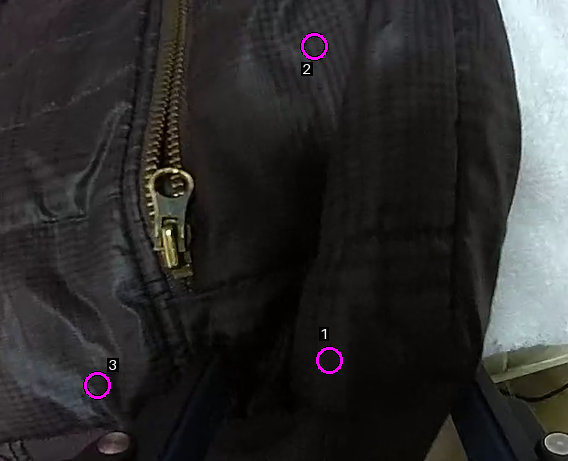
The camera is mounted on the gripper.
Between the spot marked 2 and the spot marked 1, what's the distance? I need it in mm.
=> About 73 mm apart.
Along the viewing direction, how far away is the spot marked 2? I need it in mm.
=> The depth is 103 mm.
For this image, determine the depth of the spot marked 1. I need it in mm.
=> The spot marked 1 sits about 84 mm away.
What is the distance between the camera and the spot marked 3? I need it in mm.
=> Maybe 109 mm.
